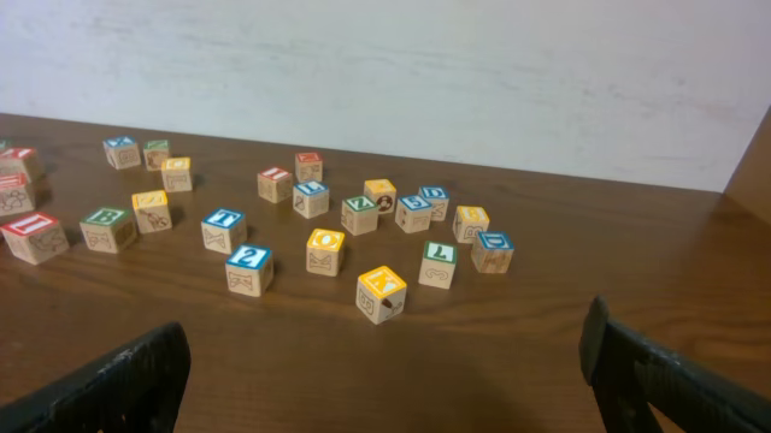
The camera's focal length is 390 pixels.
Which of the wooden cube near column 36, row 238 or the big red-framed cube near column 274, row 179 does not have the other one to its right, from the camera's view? the big red-framed cube
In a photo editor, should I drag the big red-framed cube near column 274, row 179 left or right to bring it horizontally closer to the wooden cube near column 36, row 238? left
